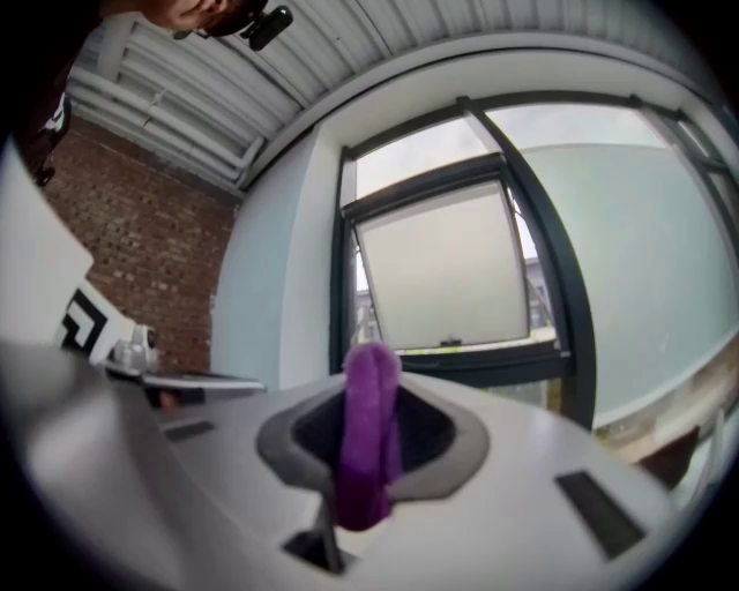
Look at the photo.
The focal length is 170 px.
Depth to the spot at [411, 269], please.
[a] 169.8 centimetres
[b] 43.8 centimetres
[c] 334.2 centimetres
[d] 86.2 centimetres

d

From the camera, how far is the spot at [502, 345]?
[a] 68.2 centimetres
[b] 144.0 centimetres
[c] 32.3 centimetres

a

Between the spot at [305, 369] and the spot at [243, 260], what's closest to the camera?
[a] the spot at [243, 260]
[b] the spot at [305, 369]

b

